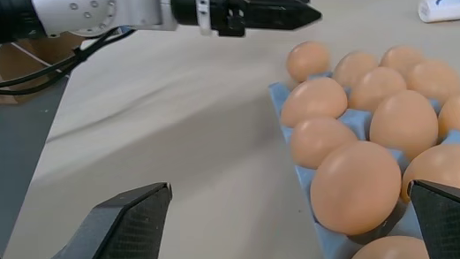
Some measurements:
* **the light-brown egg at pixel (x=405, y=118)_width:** 40 mm
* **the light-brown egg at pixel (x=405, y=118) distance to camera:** 209 mm
